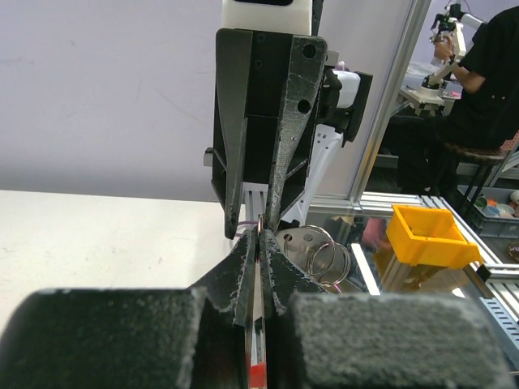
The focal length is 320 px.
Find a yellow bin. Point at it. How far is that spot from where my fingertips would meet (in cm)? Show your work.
Where the fingertips would meet: at (260, 236), depth ≈ 14.9 cm
Yellow bin: at (409, 237), depth ≈ 63.7 cm
Ahead = object depth − fingertip depth = 63.7 − 14.9 = 48.8 cm
Right of the fingertips ≈ 30.2 cm
Down from the fingertips ≈ 6.1 cm
Total distance = √(ahead² + right² + down²) = √(48.8² + 30.2² + 6.1²) = 57.7 cm
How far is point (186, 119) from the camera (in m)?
0.712
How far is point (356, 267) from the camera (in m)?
0.658
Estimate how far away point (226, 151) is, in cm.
18.0
